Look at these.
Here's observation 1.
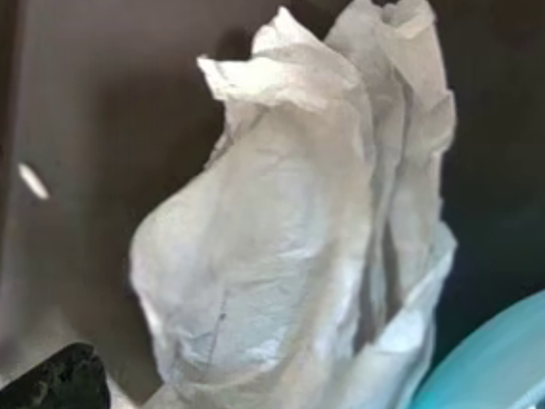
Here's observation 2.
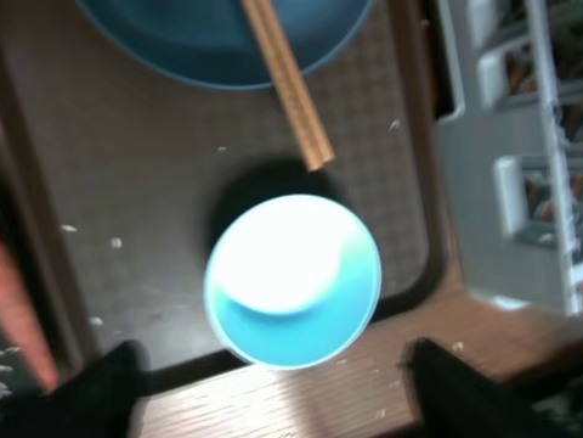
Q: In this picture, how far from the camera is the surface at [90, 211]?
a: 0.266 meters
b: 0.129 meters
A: a
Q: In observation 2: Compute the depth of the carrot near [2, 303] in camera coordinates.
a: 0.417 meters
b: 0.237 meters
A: b
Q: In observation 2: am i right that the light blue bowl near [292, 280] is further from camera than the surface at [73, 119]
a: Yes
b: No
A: a
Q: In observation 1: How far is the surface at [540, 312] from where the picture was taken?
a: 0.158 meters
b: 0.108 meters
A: b
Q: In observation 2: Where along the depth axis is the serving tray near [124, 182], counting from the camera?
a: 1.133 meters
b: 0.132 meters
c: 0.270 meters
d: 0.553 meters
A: c
